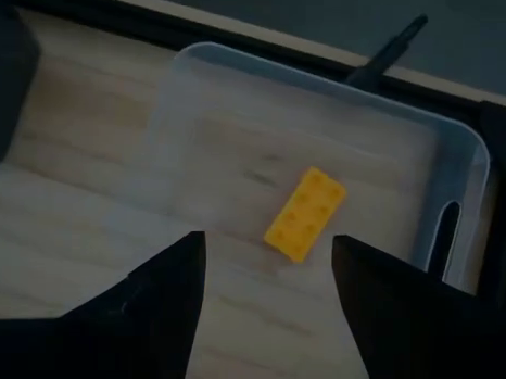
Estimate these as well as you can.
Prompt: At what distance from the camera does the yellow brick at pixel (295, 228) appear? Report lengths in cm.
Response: 25.5 centimeters

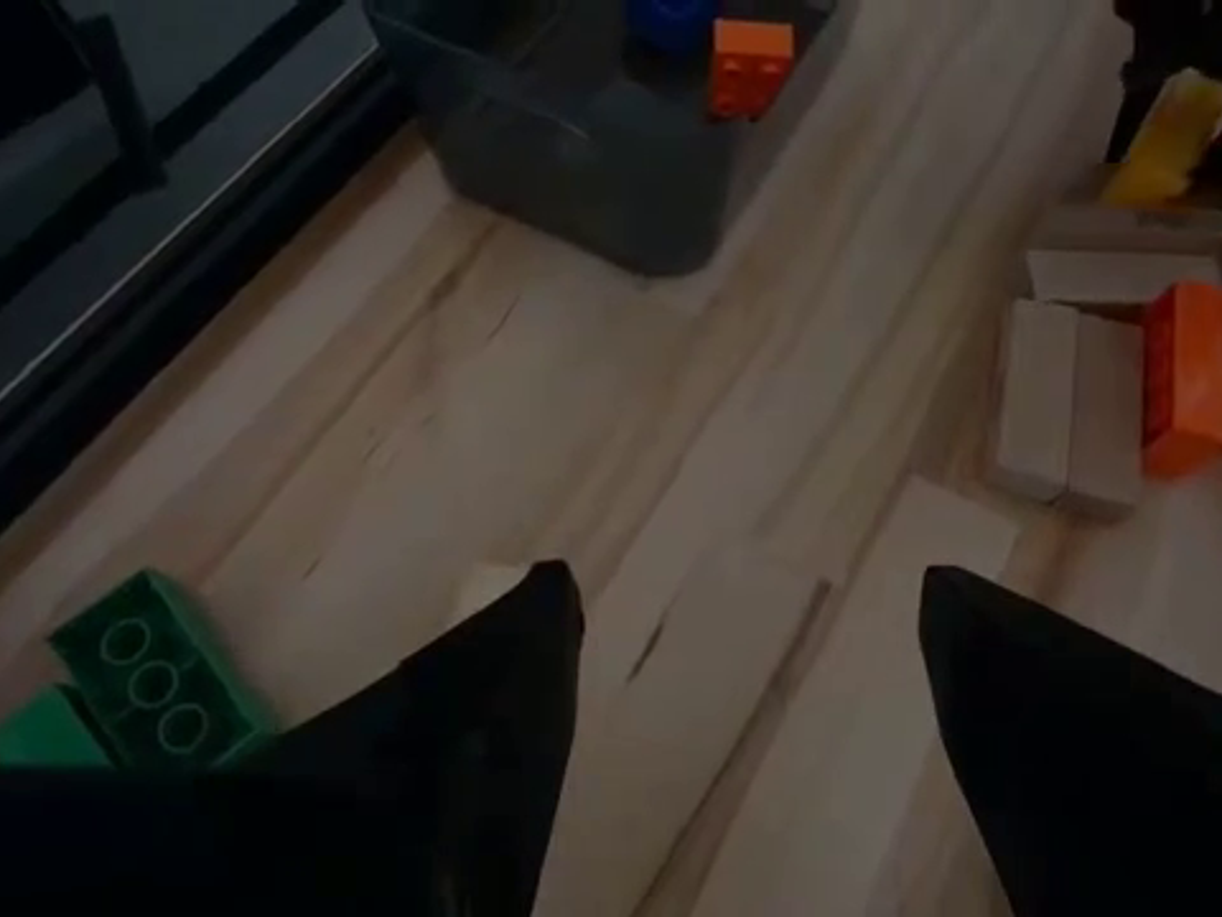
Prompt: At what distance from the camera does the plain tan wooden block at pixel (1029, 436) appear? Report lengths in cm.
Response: 28.6 centimeters

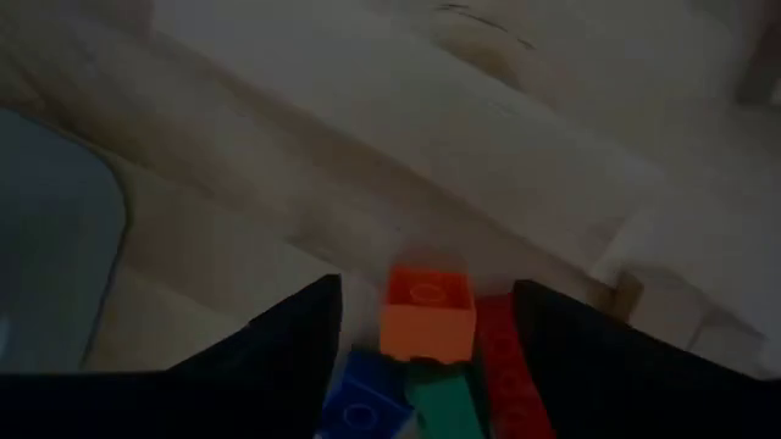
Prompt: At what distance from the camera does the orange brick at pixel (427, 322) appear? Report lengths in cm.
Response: 13.2 centimeters

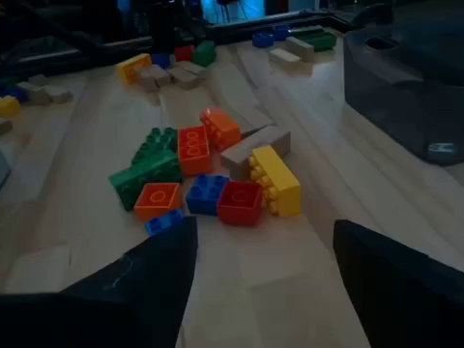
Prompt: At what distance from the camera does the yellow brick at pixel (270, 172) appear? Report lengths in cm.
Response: 27.0 centimeters

